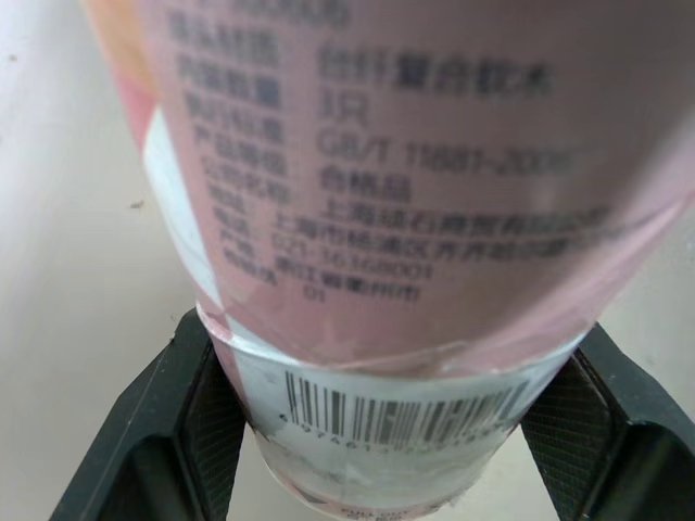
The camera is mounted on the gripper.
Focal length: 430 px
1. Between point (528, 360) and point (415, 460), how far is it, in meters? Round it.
0.02 m.
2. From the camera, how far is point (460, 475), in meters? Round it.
0.07 m.
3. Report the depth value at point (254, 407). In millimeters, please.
65 mm.
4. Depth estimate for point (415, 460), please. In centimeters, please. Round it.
6 cm.
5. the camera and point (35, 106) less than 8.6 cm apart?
No.
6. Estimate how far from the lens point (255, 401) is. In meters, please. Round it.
0.06 m.
